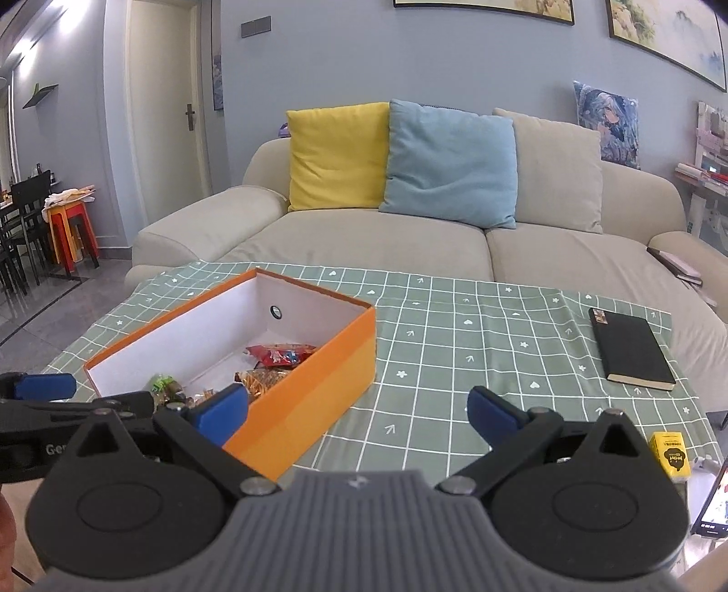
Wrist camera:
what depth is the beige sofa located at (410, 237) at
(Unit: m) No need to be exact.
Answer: It's 0.90 m away.
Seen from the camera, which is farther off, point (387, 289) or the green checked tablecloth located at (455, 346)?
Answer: The farther one is point (387, 289).
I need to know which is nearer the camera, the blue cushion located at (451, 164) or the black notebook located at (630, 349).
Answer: The black notebook is closest.
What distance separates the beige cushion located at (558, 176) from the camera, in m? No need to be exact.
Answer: Its depth is about 0.96 m.
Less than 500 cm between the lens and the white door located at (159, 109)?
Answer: yes
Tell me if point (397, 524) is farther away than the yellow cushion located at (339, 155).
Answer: no
